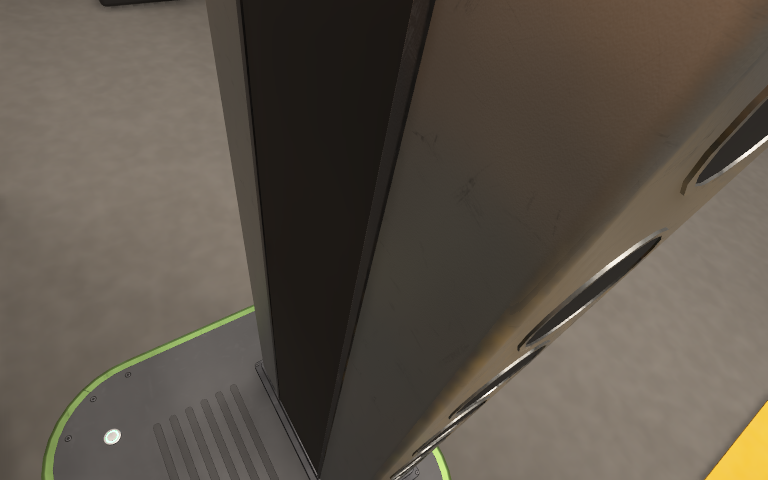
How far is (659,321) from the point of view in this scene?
1.187 m

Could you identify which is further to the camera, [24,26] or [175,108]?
[24,26]

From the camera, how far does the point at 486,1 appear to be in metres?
0.084

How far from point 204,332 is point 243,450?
0.199m

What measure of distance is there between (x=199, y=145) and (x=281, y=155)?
1240mm

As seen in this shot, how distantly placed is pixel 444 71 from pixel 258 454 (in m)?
0.633

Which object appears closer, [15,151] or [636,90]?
[636,90]

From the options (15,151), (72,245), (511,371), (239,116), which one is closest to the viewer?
(511,371)

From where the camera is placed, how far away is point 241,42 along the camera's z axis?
0.682 feet

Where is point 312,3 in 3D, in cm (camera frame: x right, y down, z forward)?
(-2.4, -7.8, 14.0)

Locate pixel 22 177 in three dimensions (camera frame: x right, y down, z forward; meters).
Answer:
(-0.970, -0.168, 1.136)

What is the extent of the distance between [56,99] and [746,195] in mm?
2469

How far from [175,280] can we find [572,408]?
989mm

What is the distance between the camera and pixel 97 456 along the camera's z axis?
566 millimetres

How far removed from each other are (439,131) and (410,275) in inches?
2.31

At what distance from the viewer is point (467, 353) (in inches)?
5.46

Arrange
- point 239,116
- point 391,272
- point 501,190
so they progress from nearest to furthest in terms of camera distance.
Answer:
1. point 501,190
2. point 391,272
3. point 239,116

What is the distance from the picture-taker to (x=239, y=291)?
1.033 metres

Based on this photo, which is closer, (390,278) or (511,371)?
(390,278)

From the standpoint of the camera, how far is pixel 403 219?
5.59 inches

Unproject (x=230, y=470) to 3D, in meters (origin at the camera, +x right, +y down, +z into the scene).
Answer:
(-0.210, 0.315, 0.579)

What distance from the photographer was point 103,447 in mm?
573

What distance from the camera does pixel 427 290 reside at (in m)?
0.146
